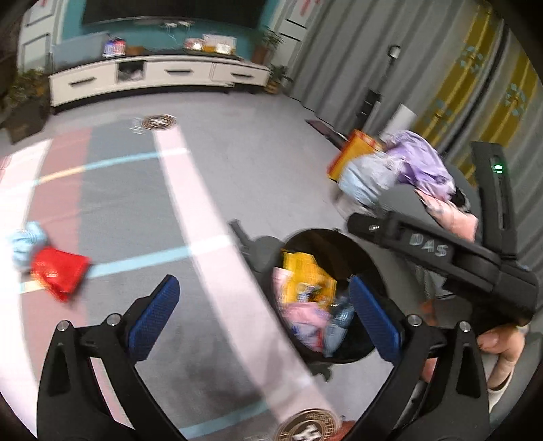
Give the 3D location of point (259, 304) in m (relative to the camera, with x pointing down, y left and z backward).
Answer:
(0.103, 0.006, -0.234)

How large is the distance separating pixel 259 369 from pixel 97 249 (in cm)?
24.0

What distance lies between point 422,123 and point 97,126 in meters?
2.01

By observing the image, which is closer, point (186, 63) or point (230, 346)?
point (230, 346)

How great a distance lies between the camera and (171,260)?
0.23 meters

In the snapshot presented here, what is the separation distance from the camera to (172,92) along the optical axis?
147.4 cm

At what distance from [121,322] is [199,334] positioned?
153mm

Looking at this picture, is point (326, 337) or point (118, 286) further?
point (326, 337)

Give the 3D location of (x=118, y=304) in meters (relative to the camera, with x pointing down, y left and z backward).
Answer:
(0.094, 0.160, -0.174)

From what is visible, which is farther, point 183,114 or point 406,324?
point 183,114

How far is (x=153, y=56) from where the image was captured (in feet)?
3.56

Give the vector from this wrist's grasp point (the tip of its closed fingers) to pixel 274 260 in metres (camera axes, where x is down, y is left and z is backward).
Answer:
(0.020, -0.013, -0.139)

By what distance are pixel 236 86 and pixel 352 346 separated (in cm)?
223.5

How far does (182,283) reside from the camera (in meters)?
0.22

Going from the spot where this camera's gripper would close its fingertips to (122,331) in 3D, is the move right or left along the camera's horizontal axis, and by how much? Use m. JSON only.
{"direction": "left", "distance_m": 0.055}

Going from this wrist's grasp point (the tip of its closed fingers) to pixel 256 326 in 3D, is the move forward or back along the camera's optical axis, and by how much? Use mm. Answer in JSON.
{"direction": "forward", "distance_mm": 85}

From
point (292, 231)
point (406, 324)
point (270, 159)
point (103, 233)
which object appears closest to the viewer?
point (406, 324)

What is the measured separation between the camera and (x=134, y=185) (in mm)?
278

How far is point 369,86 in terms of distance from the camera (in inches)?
59.87

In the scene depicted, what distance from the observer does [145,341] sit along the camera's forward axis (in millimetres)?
65

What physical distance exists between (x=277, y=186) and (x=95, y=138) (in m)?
0.86

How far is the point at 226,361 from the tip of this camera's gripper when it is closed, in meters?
0.13

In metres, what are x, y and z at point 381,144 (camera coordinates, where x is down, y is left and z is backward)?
(-0.508, -0.806, -1.204)

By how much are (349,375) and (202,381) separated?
685mm

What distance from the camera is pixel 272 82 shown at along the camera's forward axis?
2028 mm

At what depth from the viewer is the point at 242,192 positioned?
95.3cm

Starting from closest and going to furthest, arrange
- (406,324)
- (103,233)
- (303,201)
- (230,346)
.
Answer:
(406,324)
(230,346)
(103,233)
(303,201)
